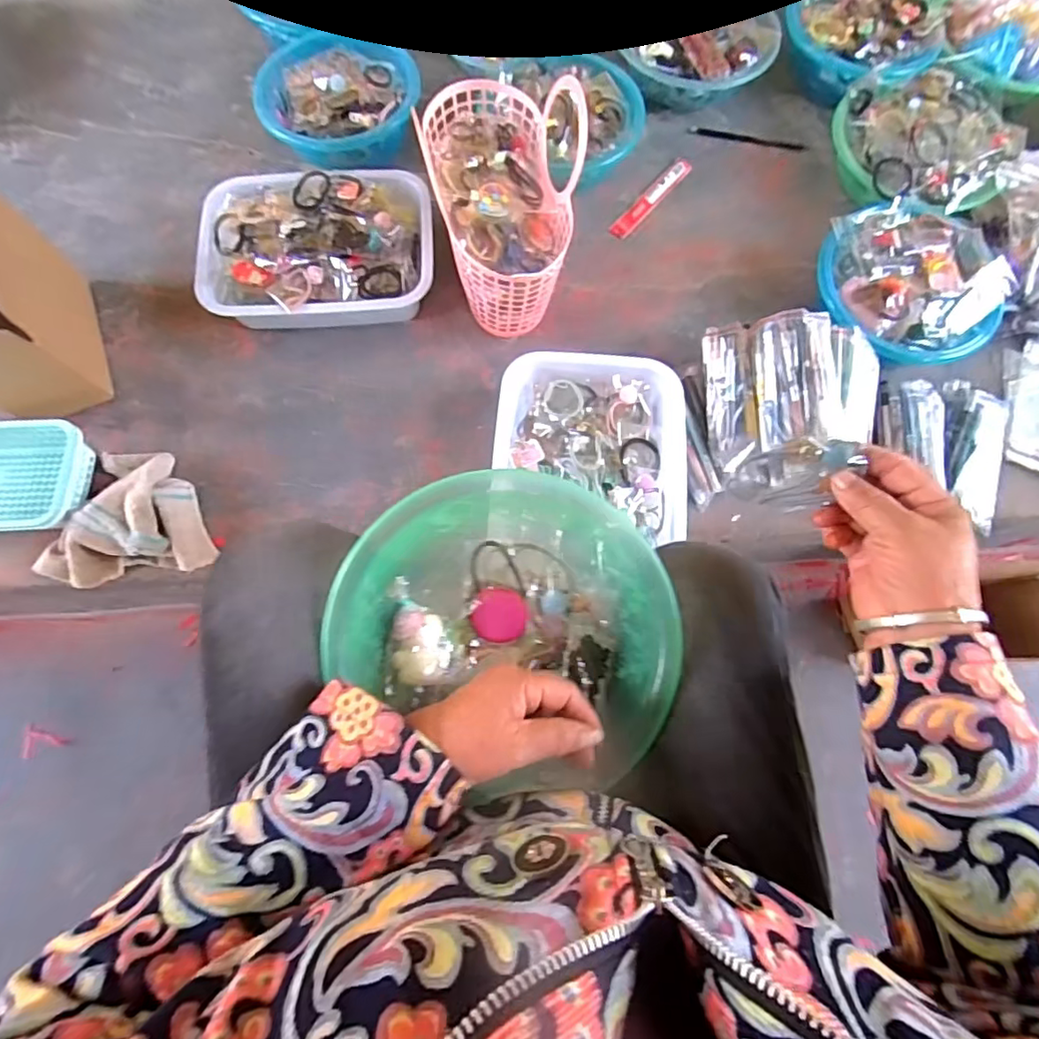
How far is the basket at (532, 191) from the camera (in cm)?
70.3
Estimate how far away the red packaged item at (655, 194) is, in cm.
83.9
